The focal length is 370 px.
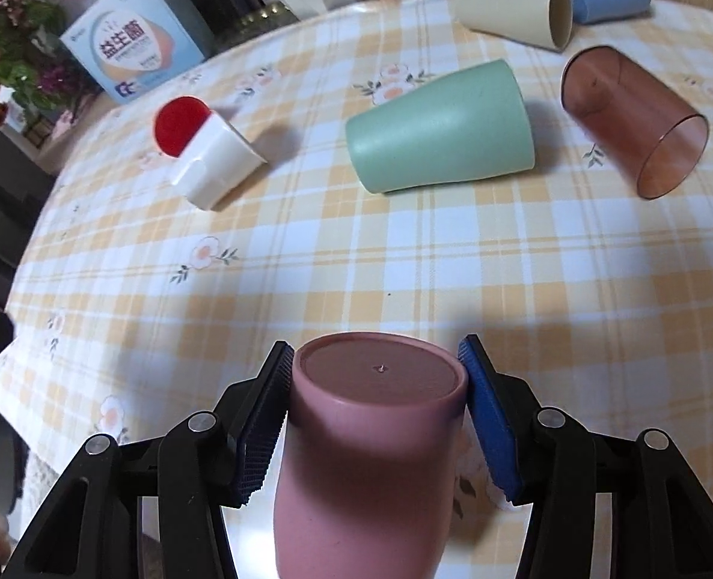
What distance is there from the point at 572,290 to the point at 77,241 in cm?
52.4

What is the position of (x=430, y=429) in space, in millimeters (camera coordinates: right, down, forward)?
(18, 35, 88)

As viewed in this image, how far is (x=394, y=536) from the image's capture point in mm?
85

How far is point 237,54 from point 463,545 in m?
0.591

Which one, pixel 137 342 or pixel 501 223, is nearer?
pixel 501 223

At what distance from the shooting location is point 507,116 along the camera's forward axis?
0.166 m

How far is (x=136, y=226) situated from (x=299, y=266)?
0.218 meters

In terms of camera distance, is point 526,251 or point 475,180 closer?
point 526,251

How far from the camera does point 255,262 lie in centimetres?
25.7

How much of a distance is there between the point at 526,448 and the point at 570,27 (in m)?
0.373

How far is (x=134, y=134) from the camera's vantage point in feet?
1.470

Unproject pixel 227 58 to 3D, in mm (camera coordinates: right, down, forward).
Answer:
(-194, -332, 444)

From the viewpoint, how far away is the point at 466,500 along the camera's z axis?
155 mm

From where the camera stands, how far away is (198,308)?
258 mm

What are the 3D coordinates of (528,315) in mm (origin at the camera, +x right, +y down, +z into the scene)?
(91, 15, 182)

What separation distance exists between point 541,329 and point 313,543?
5.86 inches

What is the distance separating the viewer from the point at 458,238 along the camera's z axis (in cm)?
21.3

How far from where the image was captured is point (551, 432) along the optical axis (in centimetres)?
6.9

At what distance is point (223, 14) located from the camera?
1.819ft

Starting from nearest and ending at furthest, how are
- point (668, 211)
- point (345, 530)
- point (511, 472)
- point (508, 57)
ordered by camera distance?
point (511, 472)
point (345, 530)
point (668, 211)
point (508, 57)

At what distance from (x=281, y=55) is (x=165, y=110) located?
170 mm

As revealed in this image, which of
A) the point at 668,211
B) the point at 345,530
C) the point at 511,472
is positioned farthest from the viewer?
the point at 668,211
